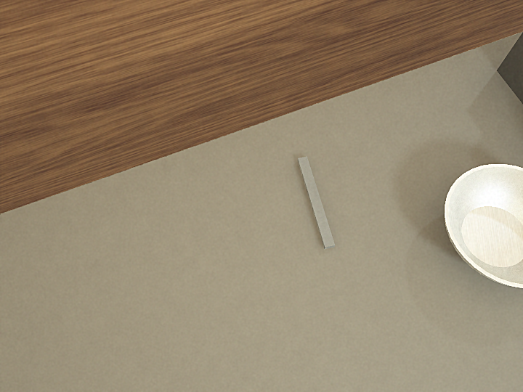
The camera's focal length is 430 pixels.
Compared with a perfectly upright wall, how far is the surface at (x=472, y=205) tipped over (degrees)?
approximately 55°
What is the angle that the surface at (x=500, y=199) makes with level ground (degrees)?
approximately 39°
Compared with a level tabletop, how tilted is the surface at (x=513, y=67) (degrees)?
approximately 90°
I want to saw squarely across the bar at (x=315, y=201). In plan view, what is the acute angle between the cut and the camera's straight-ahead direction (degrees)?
approximately 77°
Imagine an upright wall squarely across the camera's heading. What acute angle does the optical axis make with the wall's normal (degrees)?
approximately 64°
